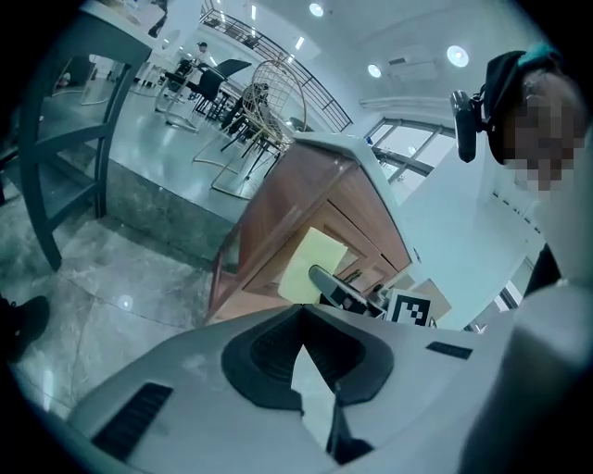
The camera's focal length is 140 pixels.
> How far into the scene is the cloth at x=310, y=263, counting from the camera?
Roughly 231 mm
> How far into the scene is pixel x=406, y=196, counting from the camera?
Roughly 2711 mm
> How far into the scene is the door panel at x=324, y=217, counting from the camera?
Roughly 239 mm
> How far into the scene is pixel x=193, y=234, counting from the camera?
Roughly 589 mm
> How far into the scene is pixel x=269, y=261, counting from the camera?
Roughly 274 mm
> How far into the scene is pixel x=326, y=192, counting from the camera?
Roughly 208 mm
